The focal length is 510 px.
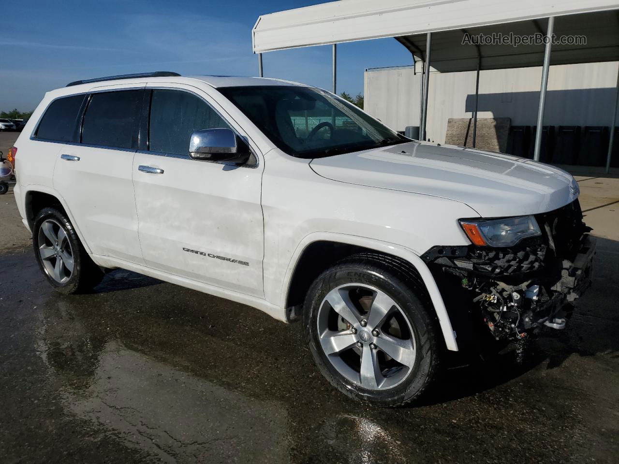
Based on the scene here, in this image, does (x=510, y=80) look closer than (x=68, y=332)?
No

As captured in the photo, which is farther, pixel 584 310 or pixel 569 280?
pixel 584 310

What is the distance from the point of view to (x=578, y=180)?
11.4 m

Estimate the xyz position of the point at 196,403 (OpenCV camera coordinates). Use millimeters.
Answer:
(-651, 988, 2932)

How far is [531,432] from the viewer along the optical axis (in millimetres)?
2592

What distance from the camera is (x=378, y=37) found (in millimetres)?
8812

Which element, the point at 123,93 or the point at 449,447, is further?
the point at 123,93

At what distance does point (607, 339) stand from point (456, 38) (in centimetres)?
963

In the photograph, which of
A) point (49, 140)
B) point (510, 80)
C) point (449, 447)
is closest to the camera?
point (449, 447)

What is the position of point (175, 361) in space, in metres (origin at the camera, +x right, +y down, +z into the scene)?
(-0.91, 0.88, 3.46)

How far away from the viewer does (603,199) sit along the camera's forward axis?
8633 millimetres

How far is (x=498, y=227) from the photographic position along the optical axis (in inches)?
97.2

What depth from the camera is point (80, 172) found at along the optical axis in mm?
4102

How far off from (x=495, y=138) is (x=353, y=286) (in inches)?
628

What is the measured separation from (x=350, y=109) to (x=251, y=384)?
2.34 meters

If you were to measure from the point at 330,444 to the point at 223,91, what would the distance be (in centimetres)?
233

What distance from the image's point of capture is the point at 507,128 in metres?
17.0

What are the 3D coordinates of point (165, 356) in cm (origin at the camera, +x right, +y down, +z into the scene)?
(-100, 87, 353)

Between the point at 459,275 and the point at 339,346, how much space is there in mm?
832

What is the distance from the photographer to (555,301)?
101 inches

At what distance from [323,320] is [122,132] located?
88.2 inches

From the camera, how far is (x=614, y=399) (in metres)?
2.86

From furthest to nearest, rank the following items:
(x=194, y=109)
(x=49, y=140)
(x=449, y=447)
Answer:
(x=49, y=140)
(x=194, y=109)
(x=449, y=447)
